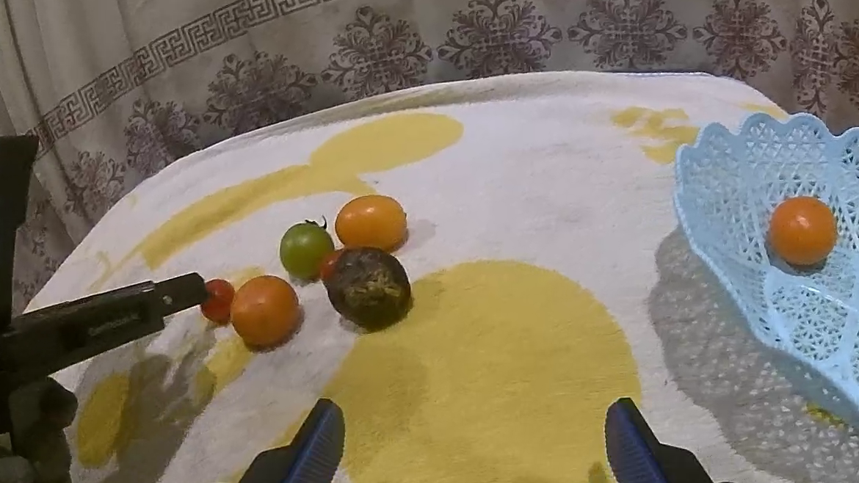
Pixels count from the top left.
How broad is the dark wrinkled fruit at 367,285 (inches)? 1.7 in.
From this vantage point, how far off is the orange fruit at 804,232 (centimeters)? 17.6 cm.
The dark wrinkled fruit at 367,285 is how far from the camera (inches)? 8.4 in.
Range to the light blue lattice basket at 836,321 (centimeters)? 16.0 cm.
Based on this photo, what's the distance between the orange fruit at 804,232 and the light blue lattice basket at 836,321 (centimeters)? 4.7 cm.
